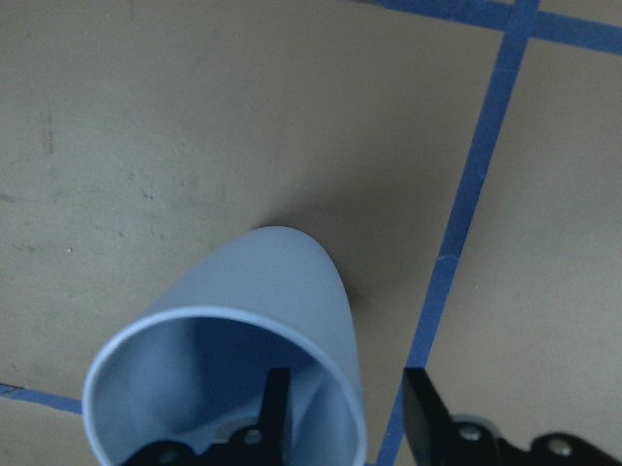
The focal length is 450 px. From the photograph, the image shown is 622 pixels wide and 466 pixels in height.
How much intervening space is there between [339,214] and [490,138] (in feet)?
0.23

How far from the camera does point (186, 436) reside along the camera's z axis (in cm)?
15.4

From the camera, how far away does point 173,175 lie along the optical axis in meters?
0.21

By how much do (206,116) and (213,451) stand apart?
5.44 inches

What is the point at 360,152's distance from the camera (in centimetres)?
19.7

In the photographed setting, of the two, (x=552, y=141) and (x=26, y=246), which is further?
(x=26, y=246)

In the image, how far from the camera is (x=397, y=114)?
0.625ft

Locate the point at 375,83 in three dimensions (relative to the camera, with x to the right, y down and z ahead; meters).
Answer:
(0.026, -0.062, 0.187)

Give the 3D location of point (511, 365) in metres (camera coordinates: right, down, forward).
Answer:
(0.099, 0.066, 0.224)

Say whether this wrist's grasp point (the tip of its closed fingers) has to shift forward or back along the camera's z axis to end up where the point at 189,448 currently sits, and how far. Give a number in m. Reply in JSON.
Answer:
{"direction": "back", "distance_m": 0.053}

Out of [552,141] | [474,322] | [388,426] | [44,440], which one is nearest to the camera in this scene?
[552,141]

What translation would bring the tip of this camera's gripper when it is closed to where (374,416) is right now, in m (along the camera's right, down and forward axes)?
(0.021, 0.040, 0.082)

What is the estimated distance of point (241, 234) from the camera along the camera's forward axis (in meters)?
0.21

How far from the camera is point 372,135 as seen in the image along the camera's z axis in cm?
19.4

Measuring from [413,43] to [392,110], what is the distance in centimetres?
2.7

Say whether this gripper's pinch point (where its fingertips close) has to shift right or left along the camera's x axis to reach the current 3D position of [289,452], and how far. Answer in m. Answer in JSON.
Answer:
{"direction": "left", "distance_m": 0.019}

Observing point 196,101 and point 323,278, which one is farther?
point 196,101

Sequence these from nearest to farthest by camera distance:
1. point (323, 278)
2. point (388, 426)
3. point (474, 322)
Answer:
1. point (323, 278)
2. point (474, 322)
3. point (388, 426)

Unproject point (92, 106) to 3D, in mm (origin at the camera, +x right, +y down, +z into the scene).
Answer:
(-98, -57, 201)

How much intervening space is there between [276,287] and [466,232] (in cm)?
11.2

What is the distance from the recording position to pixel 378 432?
24.5 cm

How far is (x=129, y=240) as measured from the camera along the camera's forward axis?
0.724 feet

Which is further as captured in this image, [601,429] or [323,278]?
[601,429]

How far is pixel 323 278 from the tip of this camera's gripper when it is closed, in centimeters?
4.2

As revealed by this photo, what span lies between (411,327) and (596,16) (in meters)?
0.15

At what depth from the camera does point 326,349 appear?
0.11m

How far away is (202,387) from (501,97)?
0.17 metres
